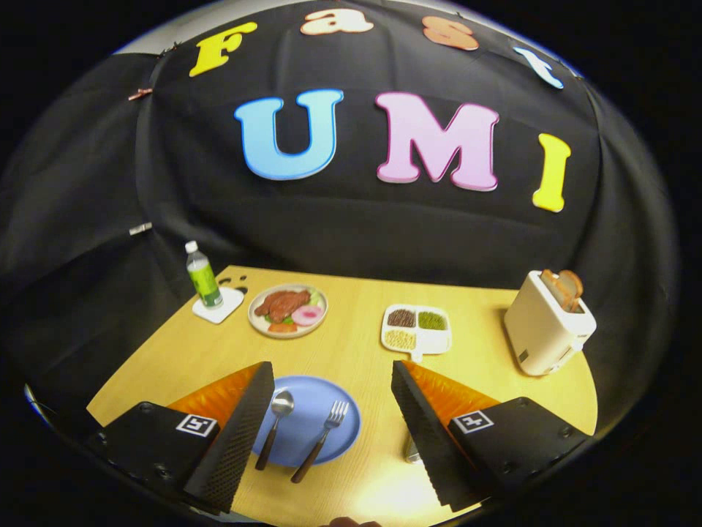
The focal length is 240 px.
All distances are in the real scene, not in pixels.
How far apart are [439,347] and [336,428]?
11.06 inches

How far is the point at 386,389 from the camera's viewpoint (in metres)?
0.37

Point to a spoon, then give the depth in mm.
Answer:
[275,427], 273 mm

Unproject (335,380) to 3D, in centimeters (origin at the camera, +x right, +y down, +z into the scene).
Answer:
(-2.6, 24.4, 38.6)

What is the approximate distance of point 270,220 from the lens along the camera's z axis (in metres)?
0.72

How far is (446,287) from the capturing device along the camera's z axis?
717 millimetres

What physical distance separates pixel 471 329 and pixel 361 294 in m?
0.32

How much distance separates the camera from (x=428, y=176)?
60.1 cm

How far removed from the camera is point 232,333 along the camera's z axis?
0.49 metres

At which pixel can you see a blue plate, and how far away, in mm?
(318,410), 318 mm

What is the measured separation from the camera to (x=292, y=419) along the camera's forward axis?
0.973 ft

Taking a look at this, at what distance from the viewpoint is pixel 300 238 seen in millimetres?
743

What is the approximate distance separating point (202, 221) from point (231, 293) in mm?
362

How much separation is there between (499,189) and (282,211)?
26.29 inches

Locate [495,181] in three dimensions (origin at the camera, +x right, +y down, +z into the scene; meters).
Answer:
(0.426, -0.276, 0.572)

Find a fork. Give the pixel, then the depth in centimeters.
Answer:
(322, 439), 26.0 centimeters

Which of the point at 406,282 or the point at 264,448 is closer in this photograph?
the point at 264,448

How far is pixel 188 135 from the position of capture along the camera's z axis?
0.58 meters

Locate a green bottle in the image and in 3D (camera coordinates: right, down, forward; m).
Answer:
[202,276], at (-0.372, 0.034, 0.522)

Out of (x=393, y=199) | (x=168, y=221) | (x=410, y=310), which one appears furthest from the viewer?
(x=168, y=221)

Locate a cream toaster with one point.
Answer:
(548, 322)

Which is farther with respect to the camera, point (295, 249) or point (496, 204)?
point (295, 249)
